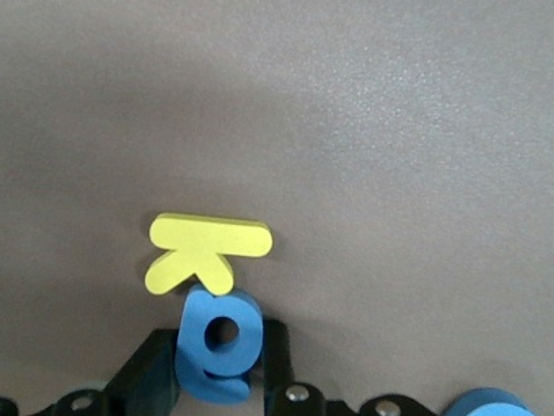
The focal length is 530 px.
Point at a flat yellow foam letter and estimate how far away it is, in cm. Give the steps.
Location: (207, 251)
Edges: (206, 288), (213, 217)
Size in pixels = sqrt((213 - 206)^2 + (288 - 217)^2) = 71 px
Actual size ≈ 2.0 cm
Depth = focal length * actual size / size in pixels = 530 * 2.0 / 71 = 14.9 cm
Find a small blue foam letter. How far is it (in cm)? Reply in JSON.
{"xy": [216, 344], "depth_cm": 15.2}
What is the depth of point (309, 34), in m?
0.146
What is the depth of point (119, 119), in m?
0.147
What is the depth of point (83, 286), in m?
0.152
